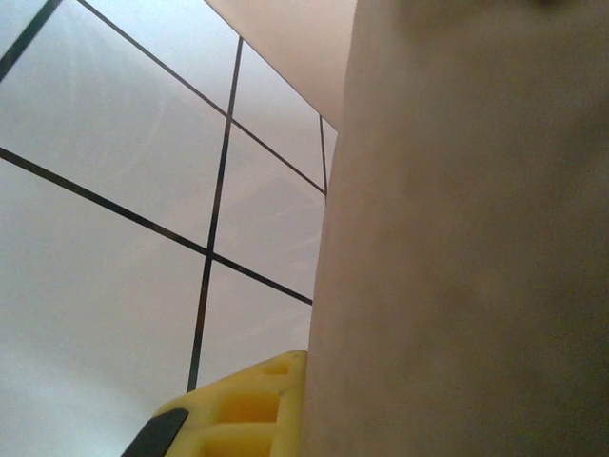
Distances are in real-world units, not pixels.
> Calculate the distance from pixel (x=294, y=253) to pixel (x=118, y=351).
0.123m
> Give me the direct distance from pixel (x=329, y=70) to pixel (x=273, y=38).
0.061m
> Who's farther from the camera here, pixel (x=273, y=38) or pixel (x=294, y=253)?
pixel (x=273, y=38)
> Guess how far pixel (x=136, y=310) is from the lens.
0.140m
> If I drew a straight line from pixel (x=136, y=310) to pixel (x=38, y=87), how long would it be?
0.095m
